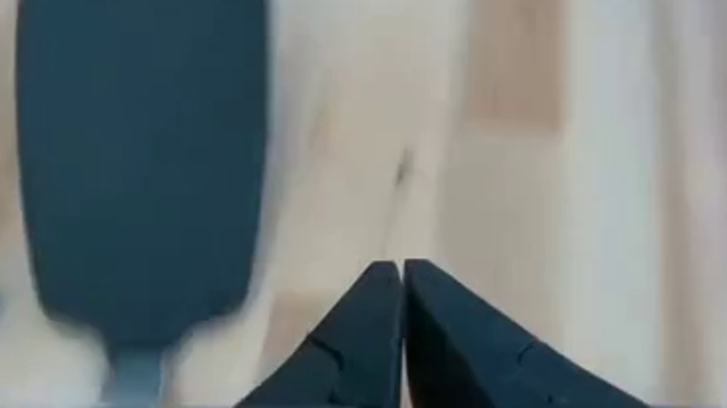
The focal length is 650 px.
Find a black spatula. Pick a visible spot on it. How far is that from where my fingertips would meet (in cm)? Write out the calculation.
Where the fingertips would meet: at (404, 290), depth ≈ 11.0 cm
Black spatula: at (144, 42), depth ≈ 22.1 cm
Ahead = object depth - fingertip depth = 22.1 - 11.0 = 11.1 cm
Right of the fingertips ≈ -7.9 cm
Down from the fingertips ≈ -6.5 cm
Straight-line distance = √(ahead² + right² + down²) = √(11.1² + (-7.9)² + (-6.5)²) = 15.1 cm
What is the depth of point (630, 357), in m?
0.191
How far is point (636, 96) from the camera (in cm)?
23.4
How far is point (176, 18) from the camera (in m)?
0.226
